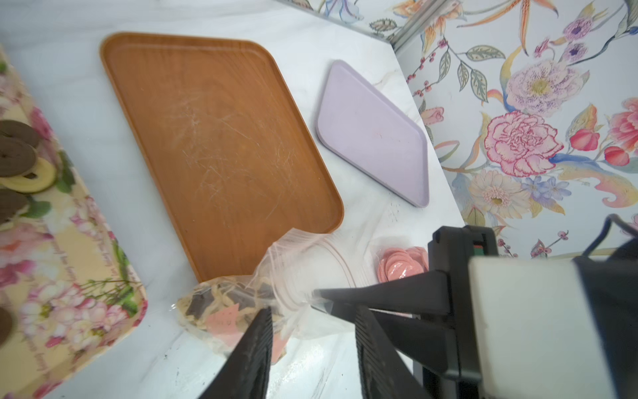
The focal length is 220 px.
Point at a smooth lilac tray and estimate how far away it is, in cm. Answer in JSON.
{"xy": [366, 130], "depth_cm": 46.6}
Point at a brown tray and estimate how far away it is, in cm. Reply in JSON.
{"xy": [244, 183], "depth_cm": 28.8}
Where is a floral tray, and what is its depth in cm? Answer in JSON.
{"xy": [71, 290], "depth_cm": 18.1}
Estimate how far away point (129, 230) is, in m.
0.21
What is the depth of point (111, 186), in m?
0.22
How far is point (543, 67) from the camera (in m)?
0.49
